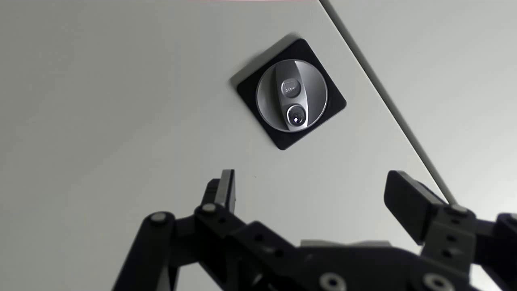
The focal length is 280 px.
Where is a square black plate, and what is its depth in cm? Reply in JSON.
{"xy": [299, 51], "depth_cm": 28.1}
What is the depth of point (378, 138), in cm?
30.0
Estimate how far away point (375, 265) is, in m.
0.08
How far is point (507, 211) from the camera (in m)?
0.33
